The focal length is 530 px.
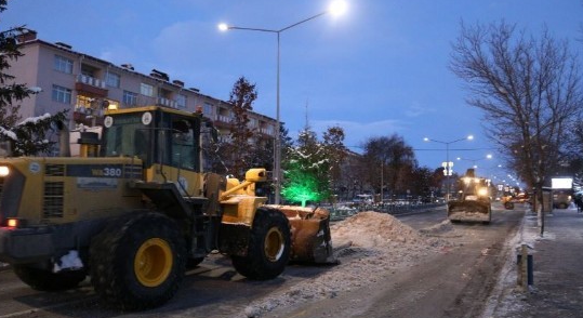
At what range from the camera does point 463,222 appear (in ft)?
103

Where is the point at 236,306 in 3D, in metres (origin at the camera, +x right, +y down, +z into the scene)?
(-0.84, 2.25, 8.05)

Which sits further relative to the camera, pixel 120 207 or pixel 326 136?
pixel 326 136

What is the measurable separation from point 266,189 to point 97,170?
25967 millimetres

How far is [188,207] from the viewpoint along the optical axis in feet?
29.7

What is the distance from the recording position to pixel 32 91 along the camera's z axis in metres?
14.6

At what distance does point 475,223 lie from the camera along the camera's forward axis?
3093 cm

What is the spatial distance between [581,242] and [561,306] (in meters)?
11.2

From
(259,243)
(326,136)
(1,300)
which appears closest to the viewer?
(1,300)

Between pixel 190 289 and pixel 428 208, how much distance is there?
57597mm

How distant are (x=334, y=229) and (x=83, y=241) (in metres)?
11.7

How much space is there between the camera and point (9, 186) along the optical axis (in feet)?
23.2

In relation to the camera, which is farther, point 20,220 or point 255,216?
point 255,216

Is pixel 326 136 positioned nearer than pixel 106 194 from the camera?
No

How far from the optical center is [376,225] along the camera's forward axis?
17.9m

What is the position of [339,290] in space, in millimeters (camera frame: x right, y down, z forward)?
(831, 2305, 9344)

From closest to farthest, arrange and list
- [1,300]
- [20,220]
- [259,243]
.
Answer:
[20,220]
[1,300]
[259,243]

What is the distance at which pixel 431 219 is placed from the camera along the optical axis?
123 feet

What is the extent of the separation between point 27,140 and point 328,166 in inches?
970

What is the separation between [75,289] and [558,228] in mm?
22659

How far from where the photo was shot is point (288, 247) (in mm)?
10969

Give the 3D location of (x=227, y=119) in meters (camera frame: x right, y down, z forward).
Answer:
(-8.36, -5.16, 68.61)

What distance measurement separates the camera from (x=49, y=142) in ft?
48.4
